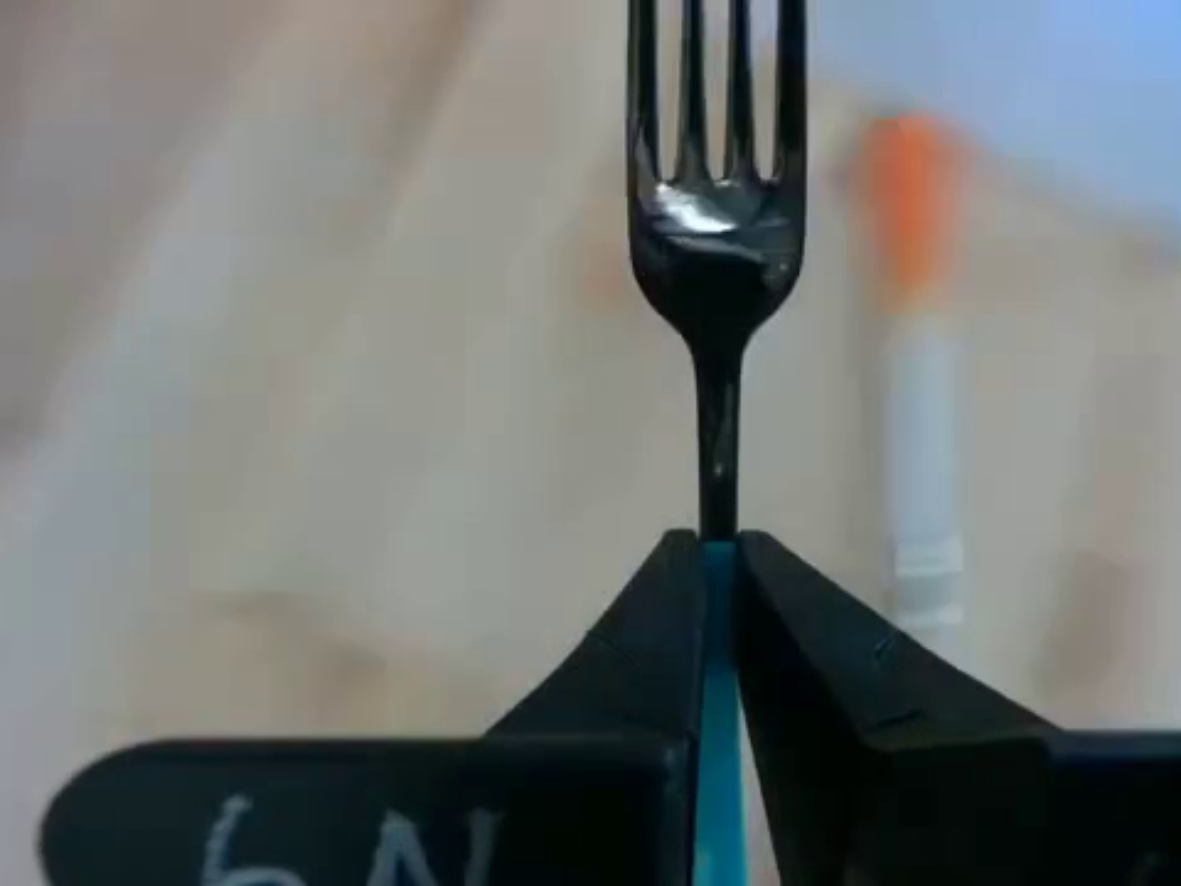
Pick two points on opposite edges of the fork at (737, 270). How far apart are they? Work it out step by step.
Real size: about 2.1 cm
Endpoints: (636, 270), (798, 270)
Apparent size = 798 - 636 = 162 px
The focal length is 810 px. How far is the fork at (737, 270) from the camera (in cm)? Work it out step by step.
Depth = focal length * real size / apparent size = 810 * 2.1 / 162 = 10.5 cm
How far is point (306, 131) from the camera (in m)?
0.190
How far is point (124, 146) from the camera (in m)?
0.186
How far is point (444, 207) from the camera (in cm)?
18.8
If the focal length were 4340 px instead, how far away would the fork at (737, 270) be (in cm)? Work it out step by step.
Depth = focal length * real size / apparent size = 4340 * 2.1 / 162 = 56.3 cm
